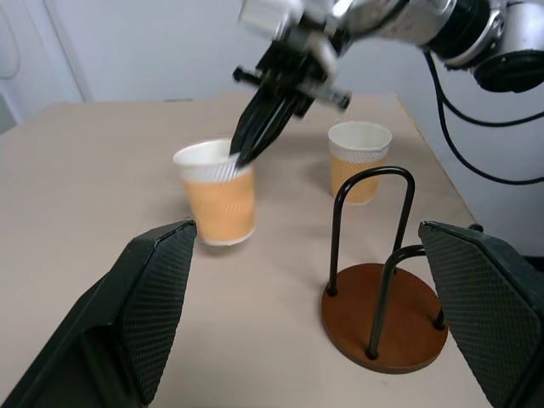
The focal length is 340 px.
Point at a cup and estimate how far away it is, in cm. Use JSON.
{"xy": [219, 190], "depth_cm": 30.2}
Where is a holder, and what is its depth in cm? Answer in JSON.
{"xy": [399, 342], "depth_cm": 26.4}
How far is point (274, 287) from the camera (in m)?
0.320
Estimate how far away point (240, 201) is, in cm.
31.8
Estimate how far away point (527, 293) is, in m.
0.062
